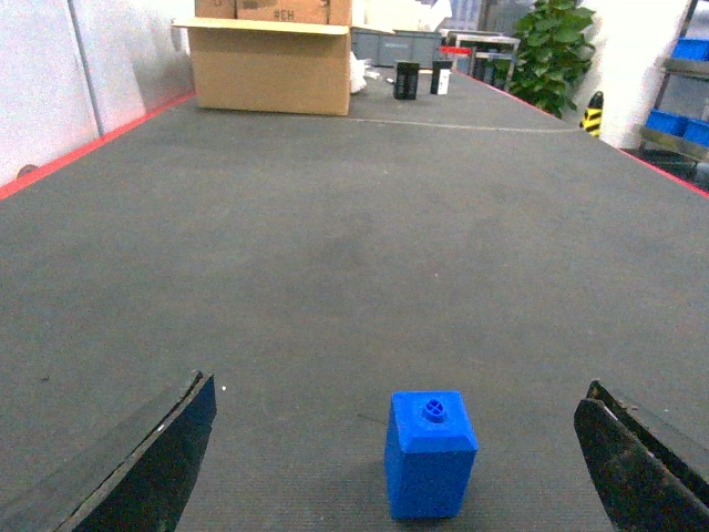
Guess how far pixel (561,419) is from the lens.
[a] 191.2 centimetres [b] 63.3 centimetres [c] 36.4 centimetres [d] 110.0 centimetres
c
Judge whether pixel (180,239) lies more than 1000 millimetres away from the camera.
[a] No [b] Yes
a
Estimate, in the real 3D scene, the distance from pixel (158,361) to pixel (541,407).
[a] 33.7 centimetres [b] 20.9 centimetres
a
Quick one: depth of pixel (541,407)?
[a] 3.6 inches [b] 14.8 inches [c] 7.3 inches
b
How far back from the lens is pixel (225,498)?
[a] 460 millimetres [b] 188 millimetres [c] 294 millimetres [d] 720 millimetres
c
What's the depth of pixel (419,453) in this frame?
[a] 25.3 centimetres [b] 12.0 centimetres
a
